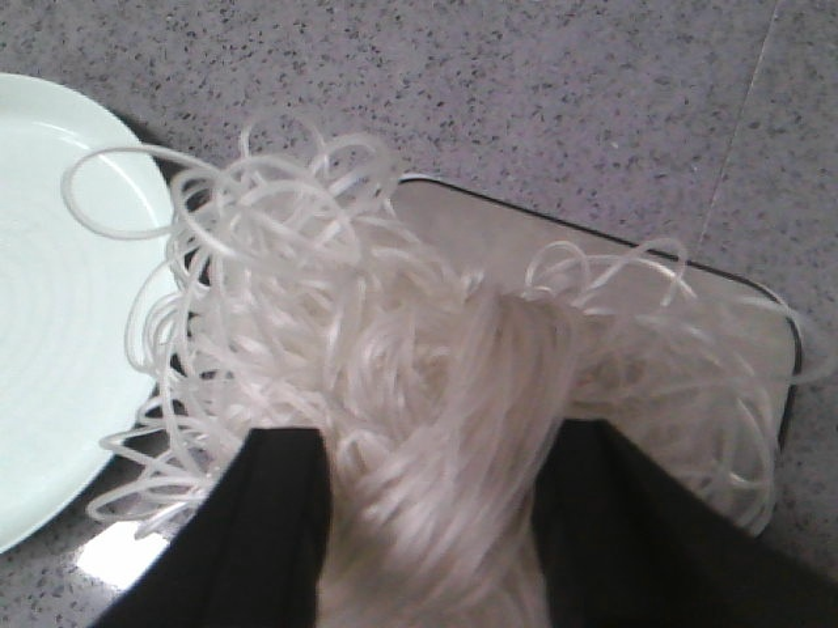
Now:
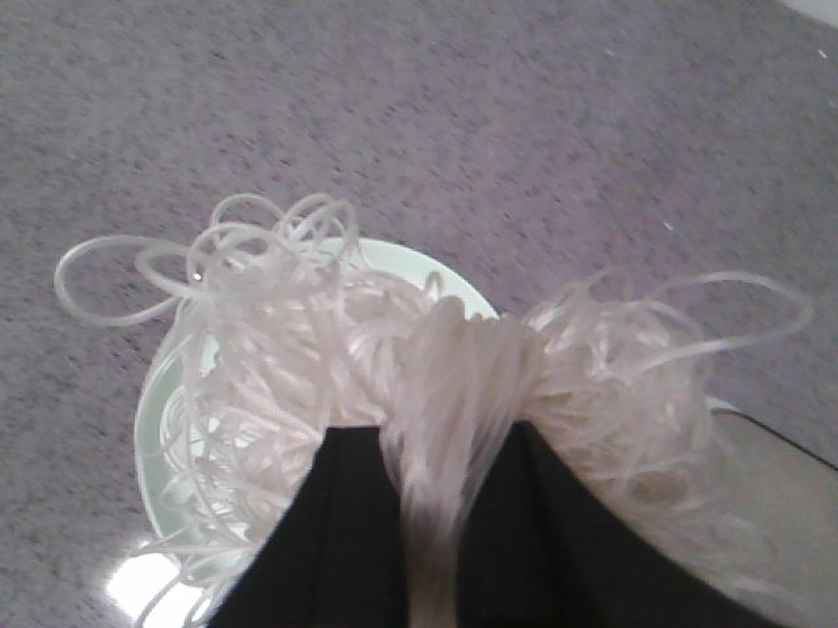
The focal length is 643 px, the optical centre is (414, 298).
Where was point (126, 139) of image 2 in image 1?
out of view
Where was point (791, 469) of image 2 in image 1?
[501, 235]
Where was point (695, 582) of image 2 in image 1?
on the gripper
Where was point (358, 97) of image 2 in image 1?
out of view
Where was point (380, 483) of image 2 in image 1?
on the gripper
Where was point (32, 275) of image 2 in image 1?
out of view
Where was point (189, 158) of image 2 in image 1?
out of view
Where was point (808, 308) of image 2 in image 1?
[552, 45]
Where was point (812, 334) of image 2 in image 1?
[558, 76]
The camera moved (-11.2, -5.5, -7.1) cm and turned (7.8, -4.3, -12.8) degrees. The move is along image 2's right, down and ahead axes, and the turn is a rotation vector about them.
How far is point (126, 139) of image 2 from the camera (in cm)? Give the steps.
Match in image 1: out of view, so can't triangulate
Depth by eye ≈ 40.6 cm
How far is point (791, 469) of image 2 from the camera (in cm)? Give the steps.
Match in image 1: (501, 235)
Lens distortion: small
Without the rotation = (501, 235) rotated by (-7.8, 4.3, 12.8) degrees = (552, 348)
Shift in x = 552 - 791 = -239 px
Pixels from centre = 552 - 414 = 138 px
Depth = (focal length × move right - pixels from centre × move ahead) / shift = (643 × (-11.2) - 138 × (-7.1)) / (-239) = (-7201.6 - (-979.8)) / (-239) = -6221.8 / (-239) = 26.0 cm
